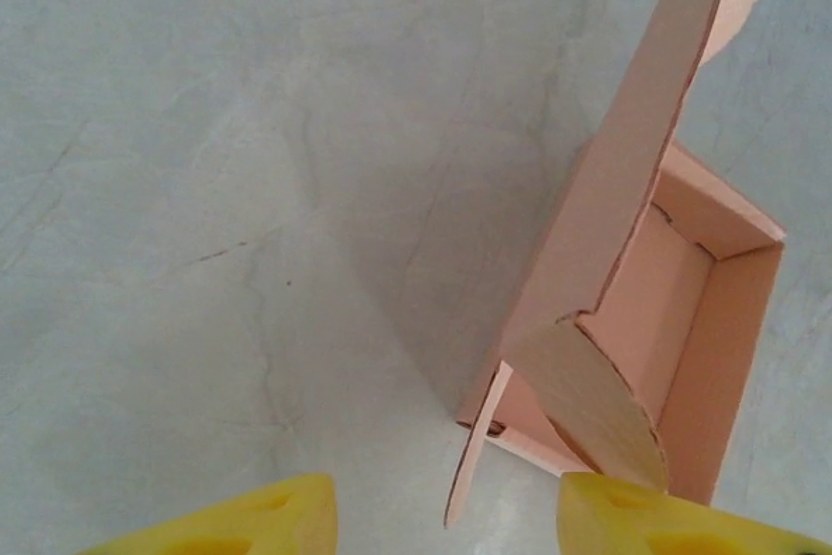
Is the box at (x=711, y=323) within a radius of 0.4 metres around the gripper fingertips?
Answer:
Yes
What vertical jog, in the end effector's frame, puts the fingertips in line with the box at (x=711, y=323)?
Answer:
Down 0.064 metres
